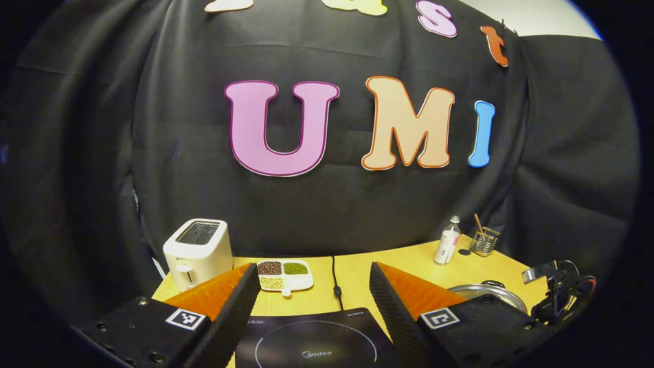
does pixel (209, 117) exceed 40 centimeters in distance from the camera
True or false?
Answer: True.
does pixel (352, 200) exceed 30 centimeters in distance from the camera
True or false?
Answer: True.
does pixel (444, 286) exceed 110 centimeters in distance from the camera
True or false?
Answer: False.
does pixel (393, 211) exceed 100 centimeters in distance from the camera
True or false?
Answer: False.
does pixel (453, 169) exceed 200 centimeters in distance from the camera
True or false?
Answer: False.
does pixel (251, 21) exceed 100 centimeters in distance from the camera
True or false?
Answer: False.
